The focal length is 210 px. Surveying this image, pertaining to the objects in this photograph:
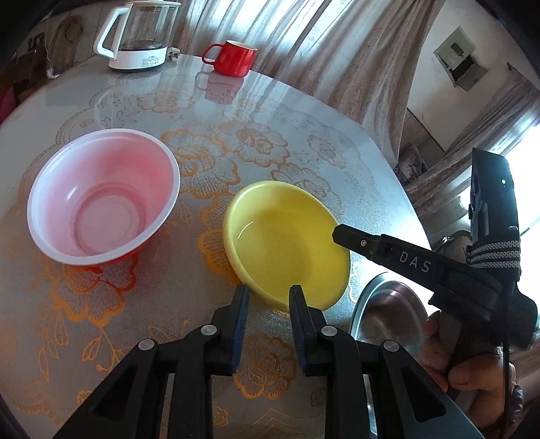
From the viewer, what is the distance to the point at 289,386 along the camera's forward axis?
0.452ft

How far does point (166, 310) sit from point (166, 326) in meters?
0.012

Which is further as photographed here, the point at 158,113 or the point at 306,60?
the point at 306,60

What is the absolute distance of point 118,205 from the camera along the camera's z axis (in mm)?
146

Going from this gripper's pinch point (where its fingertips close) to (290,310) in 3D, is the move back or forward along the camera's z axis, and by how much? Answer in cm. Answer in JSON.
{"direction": "back", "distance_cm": 2.9}

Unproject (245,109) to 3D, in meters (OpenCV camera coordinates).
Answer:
(-0.040, -0.223, 0.317)

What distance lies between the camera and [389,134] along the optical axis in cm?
147.8

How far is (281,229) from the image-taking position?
202 millimetres

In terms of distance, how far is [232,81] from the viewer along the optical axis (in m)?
0.369

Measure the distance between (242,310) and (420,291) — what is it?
0.363 m

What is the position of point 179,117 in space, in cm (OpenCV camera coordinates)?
(-12.4, -16.5, 23.5)

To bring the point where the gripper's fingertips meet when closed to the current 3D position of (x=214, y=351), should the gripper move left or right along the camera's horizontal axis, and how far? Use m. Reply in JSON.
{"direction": "left", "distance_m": 0.021}

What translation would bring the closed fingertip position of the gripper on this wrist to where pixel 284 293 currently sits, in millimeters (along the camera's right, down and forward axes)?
(14, 14, 40)

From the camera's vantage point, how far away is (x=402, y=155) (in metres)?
2.050

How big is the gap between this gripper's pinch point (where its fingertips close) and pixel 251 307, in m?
0.040

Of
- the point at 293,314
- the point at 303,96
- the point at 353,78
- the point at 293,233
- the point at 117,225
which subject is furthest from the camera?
the point at 353,78

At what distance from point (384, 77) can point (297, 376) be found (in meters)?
1.821

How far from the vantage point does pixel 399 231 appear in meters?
0.355

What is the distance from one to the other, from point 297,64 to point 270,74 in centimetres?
23.3

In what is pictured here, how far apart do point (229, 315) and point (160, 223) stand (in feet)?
0.204

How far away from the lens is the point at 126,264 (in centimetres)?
12.9

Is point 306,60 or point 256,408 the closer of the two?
point 256,408

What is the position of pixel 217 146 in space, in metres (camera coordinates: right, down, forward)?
(-0.064, -0.111, 0.236)

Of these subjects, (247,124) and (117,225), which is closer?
(117,225)

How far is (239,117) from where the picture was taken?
293 mm

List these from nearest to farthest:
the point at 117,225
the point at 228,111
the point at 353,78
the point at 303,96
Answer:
1. the point at 117,225
2. the point at 228,111
3. the point at 303,96
4. the point at 353,78

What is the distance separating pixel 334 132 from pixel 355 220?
0.281 meters
